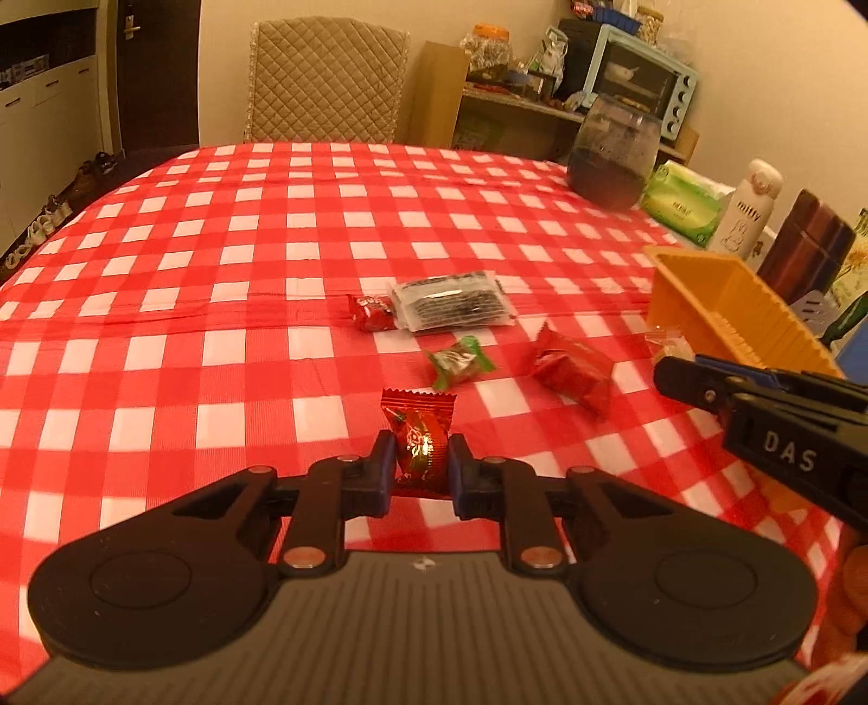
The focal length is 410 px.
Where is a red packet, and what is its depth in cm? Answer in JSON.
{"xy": [570, 368], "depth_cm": 23.4}
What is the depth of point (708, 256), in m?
0.33
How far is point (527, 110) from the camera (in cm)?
122.9
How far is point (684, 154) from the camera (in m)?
1.09
